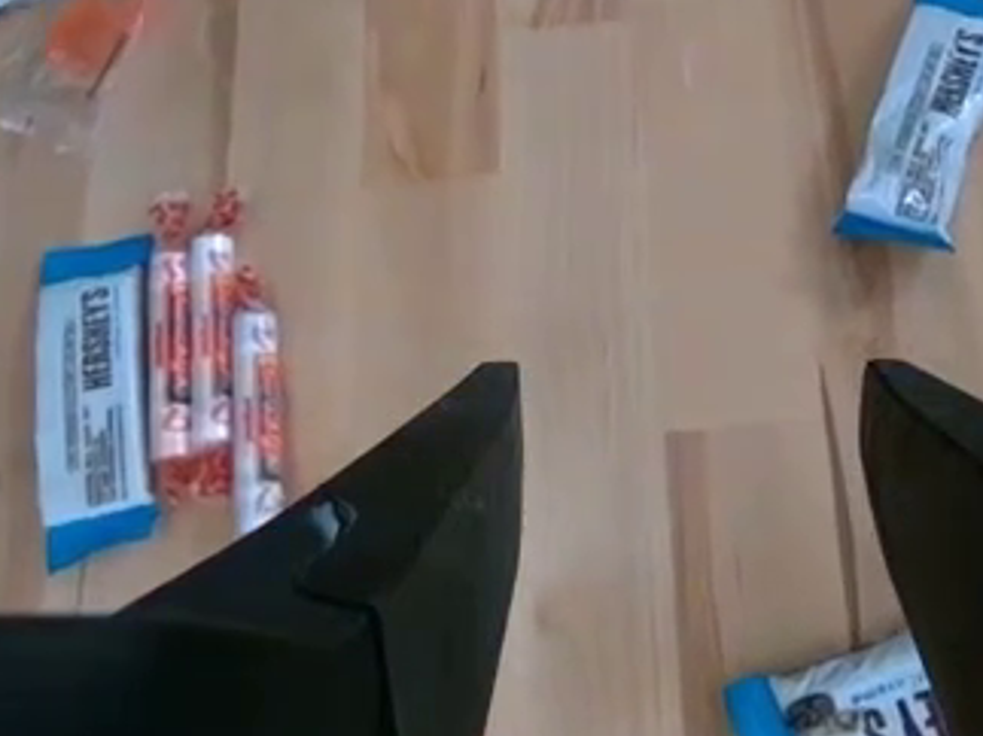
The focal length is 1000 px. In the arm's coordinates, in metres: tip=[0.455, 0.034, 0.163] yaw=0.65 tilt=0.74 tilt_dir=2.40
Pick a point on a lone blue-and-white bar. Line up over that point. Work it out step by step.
Lone blue-and-white bar: at (929, 107)
Spot straight below the gripper: (761, 539)
Offset right in the picture: about 0.052 m
Offset up in the picture: about 0.113 m
Picture right, in the arm's axes = (cos(yaw), sin(yaw)) = (cos(0.65), sin(0.65)) = (0.796, 0.605)
Picture up, in the arm's axes = (-sin(yaw), cos(yaw)) = (-0.605, 0.796)
Move = offset right * picture right + offset up * picture up = 0.052 * (0.796, 0.605) + 0.113 * (-0.605, 0.796) = (-0.027, 0.121) m
New position = tip + move = (0.455, 0.034) + (-0.027, 0.121) = (0.428, 0.155) m
Distance to move = sqrt((-0.027)^2 + 0.121^2) = 0.124 m
Lined up already (within 0.02 m)? 0.124 >= 0.02, so no
